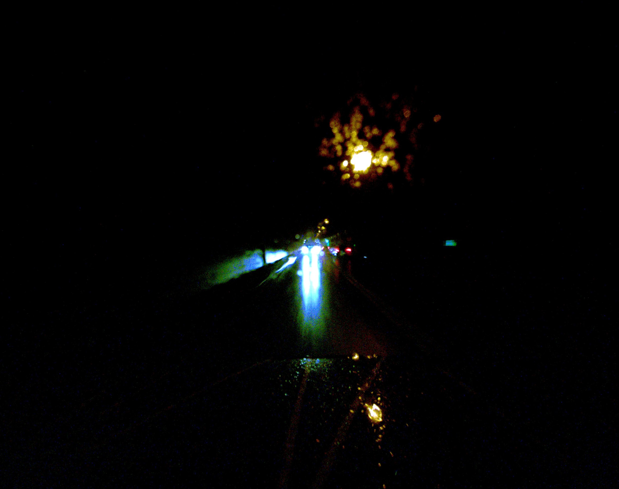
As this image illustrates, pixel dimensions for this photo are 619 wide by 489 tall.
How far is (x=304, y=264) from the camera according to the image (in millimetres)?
18600

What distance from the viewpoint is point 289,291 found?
26.0ft

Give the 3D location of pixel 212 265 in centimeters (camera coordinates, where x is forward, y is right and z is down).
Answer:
(756, -341, 65)

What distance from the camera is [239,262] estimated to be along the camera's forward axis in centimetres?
1038

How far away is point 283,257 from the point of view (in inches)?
972

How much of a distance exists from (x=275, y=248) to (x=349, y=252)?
302 inches

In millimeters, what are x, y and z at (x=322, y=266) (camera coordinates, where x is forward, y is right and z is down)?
(15991, 908, 1466)

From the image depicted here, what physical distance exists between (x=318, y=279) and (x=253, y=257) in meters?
4.77

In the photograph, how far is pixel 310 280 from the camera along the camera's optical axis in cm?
1014

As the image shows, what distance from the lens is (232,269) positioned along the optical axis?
30.6 feet

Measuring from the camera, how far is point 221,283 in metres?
7.91

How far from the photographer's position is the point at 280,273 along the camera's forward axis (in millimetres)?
13073

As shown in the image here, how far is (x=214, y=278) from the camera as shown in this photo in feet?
24.7

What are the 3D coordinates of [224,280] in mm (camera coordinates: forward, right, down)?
(8333, -3297, 1304)
